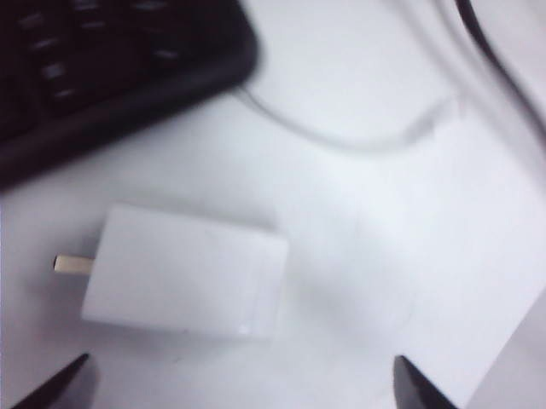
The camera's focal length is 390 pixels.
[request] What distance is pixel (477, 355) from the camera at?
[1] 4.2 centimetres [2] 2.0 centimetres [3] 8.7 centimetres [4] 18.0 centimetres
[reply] [4]
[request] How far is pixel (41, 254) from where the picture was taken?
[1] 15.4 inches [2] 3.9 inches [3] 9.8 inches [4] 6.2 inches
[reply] [4]
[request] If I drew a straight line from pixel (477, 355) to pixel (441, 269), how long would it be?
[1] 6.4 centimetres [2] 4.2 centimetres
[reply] [2]
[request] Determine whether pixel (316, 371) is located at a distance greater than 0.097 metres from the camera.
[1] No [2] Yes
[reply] [2]
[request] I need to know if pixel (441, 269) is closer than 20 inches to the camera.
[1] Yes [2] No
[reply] [1]
